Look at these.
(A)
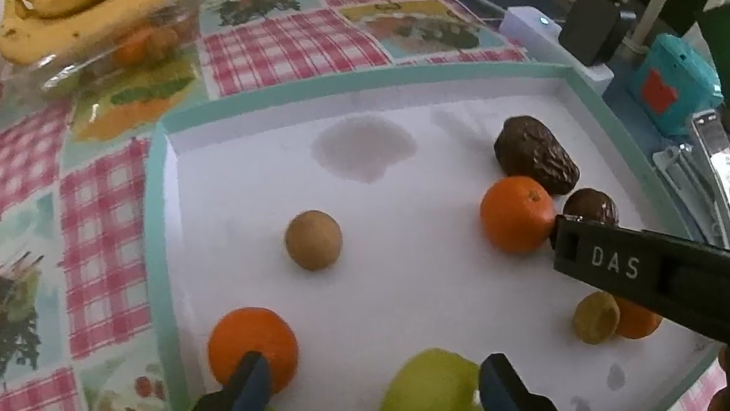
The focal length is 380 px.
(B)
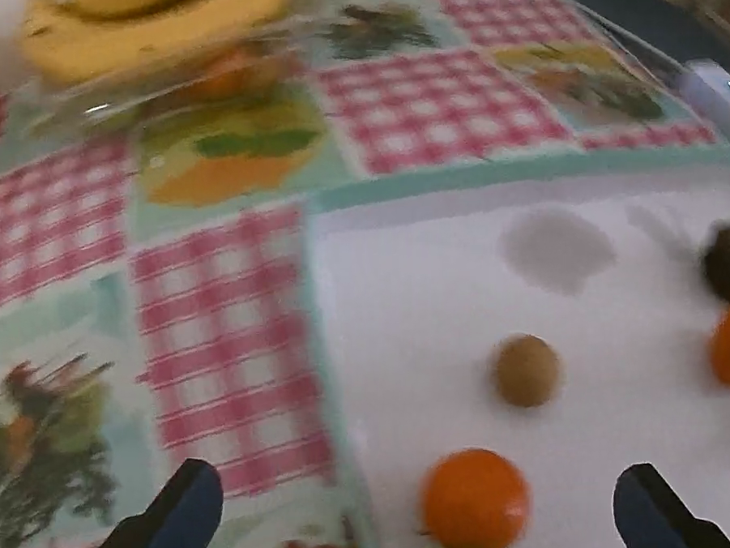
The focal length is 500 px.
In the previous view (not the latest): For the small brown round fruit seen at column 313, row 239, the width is 2.5 centimetres.
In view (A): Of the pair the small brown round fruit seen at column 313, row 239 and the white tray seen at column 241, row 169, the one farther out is the white tray.
